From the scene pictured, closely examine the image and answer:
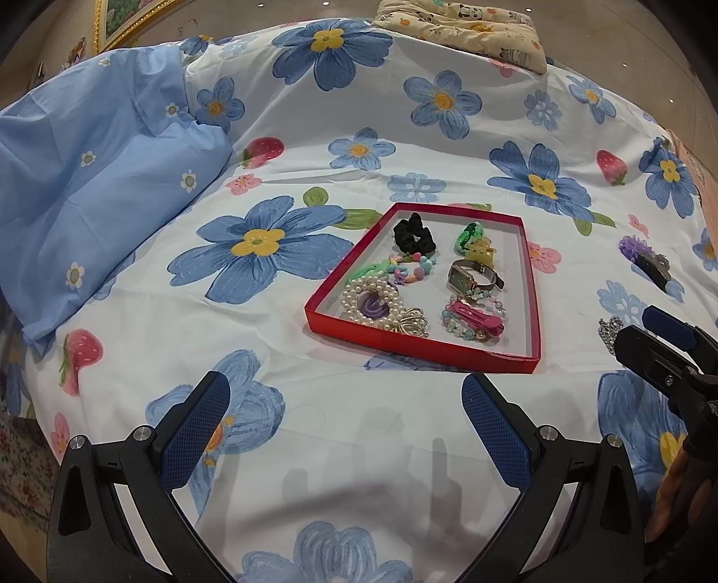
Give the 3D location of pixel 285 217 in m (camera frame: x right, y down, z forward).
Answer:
(-0.103, -0.131, 0.445)

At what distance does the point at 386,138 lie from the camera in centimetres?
54.7

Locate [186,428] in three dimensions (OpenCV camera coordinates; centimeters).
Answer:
(-5.1, 4.3, 7.0)

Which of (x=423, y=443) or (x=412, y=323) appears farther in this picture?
(x=412, y=323)

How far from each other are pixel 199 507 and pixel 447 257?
1.194 ft

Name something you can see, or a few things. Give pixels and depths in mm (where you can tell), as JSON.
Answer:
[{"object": "black scrunchie", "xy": [413, 236], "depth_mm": 357}, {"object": "light blue pillow", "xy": [90, 179]}, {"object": "pink clip", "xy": [473, 316], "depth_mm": 240}, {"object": "red tray", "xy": [512, 299], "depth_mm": 263}, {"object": "watch", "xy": [473, 276]}]

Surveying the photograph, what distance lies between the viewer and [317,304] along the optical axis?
0.277 metres

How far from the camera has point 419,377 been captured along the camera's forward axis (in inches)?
6.64

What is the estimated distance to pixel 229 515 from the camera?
4.12 inches

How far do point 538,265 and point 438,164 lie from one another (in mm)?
329

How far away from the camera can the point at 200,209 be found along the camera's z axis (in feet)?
1.610

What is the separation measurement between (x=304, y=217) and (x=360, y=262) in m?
0.154

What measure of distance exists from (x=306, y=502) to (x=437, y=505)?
0.067m

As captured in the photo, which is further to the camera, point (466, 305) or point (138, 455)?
point (466, 305)

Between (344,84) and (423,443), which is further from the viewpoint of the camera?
(344,84)

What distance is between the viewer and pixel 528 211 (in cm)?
40.2

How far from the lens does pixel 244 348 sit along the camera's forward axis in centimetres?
24.2

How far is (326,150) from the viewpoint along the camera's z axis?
567 mm
